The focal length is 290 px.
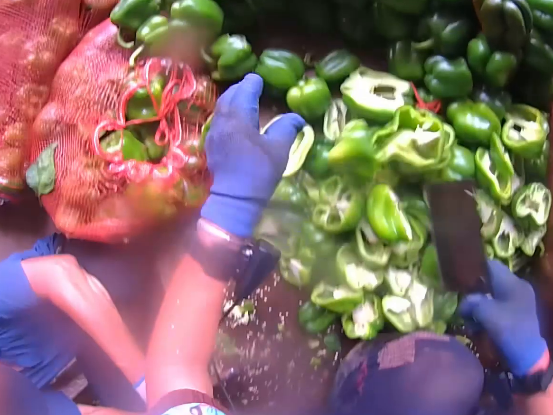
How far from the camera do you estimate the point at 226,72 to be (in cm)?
41.9

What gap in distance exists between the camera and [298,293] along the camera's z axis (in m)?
0.539

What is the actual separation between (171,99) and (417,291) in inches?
19.75

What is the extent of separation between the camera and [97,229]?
0.416 m

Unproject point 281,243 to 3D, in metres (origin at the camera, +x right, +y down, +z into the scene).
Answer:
(0.009, 0.061, 0.498)

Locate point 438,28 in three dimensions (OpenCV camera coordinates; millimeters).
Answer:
(228, -255, 311)

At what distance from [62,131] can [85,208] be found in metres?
0.144

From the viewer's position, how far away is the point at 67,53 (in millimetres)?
378

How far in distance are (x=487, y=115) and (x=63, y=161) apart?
66.6cm

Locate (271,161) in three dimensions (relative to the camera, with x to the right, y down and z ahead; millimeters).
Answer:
(-5, -45, 285)

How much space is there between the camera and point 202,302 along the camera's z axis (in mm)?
279

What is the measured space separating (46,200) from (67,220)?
57 millimetres

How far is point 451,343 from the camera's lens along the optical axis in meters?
0.237

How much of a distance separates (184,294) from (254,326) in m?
0.322

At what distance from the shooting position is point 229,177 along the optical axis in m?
0.289

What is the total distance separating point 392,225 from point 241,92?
259 millimetres

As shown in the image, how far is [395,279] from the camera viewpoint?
0.454 metres

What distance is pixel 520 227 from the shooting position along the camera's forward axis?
14.87 inches
